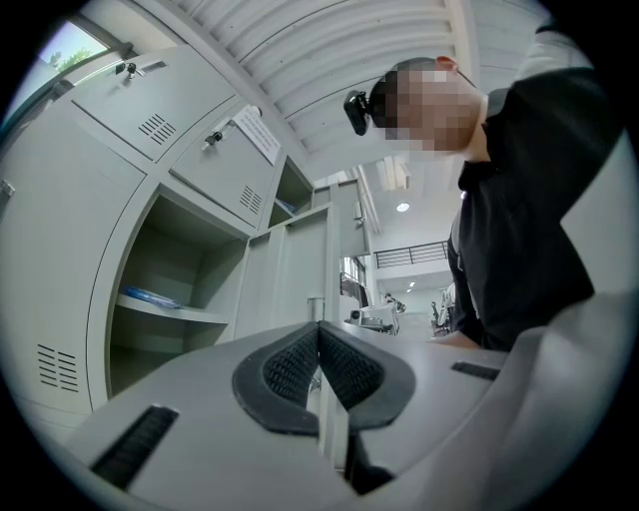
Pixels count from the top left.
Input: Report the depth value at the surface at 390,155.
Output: 1255 mm
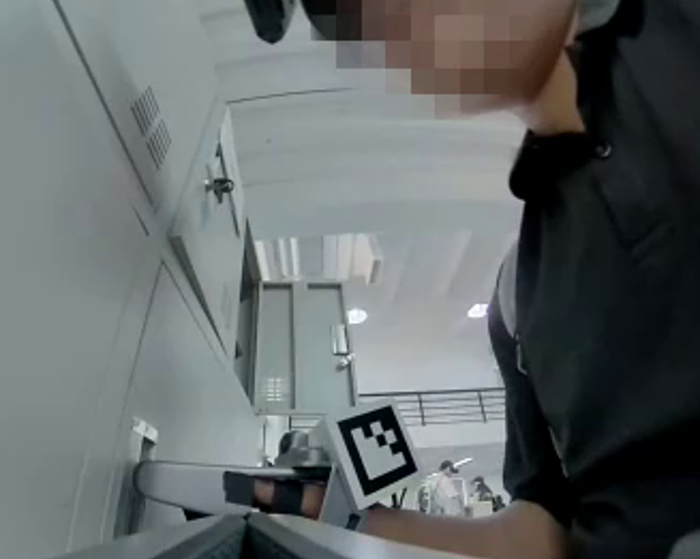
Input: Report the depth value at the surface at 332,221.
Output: 1857 mm
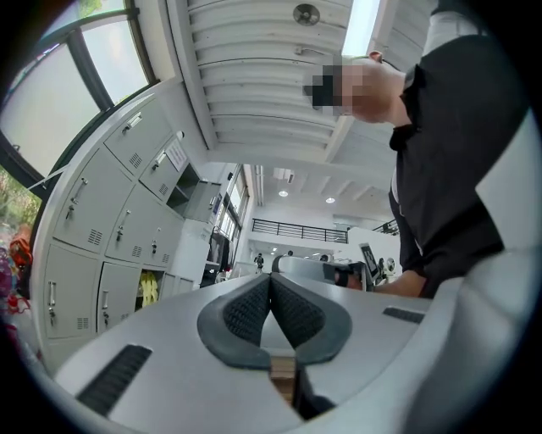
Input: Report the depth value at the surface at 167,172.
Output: 745 mm
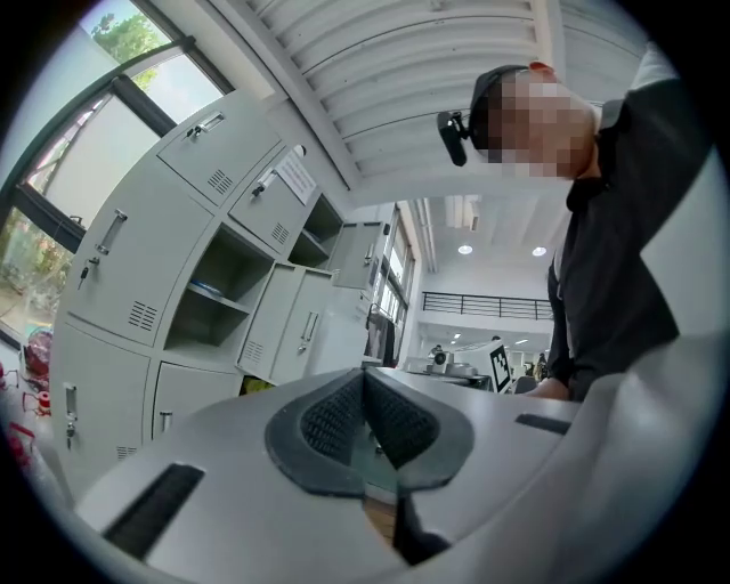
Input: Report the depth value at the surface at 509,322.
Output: 4072 mm
